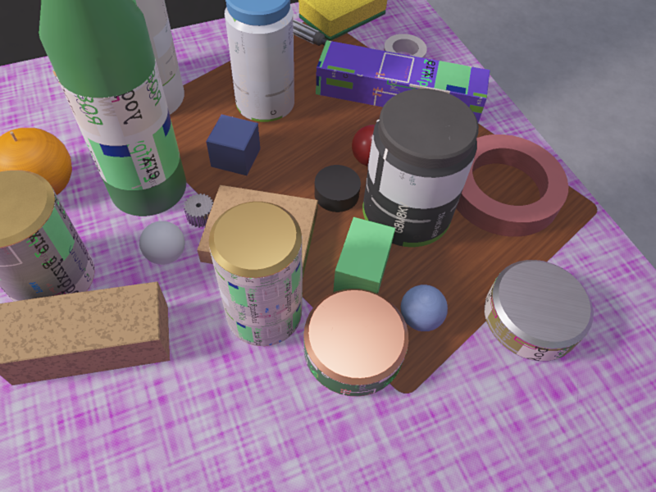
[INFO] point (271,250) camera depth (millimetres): 398
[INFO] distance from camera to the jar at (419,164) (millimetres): 454
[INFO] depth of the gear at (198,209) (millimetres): 545
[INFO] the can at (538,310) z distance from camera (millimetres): 478
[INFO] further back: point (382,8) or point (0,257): point (382,8)
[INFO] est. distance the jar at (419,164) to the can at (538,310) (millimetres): 159
